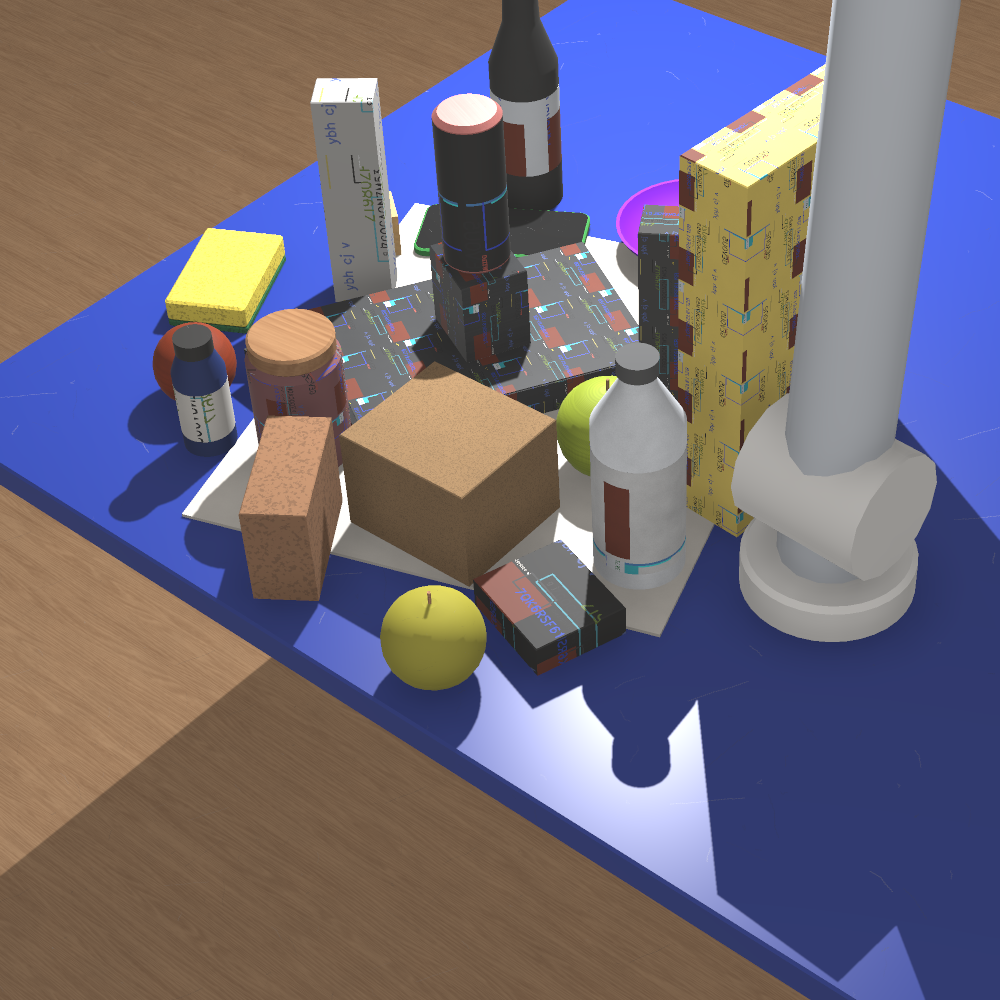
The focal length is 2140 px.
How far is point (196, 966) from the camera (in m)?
2.23
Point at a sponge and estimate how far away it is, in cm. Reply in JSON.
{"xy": [226, 279], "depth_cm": 180.3}
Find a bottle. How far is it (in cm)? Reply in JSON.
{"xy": [202, 393], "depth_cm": 162.8}
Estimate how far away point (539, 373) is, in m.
1.68
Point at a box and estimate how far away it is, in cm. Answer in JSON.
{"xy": [354, 185], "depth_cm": 173.0}
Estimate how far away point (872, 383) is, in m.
1.38
